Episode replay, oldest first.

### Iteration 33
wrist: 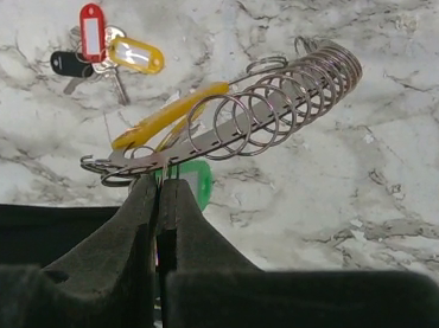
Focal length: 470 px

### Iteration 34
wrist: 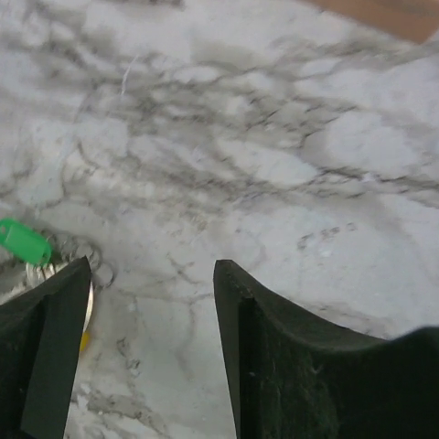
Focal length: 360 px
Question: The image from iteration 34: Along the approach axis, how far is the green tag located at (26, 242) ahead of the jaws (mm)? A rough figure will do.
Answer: 69 mm in the pointing direction.

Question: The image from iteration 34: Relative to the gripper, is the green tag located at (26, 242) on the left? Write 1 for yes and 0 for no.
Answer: 1

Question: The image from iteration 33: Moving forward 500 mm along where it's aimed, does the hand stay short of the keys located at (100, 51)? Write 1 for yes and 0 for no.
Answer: 0

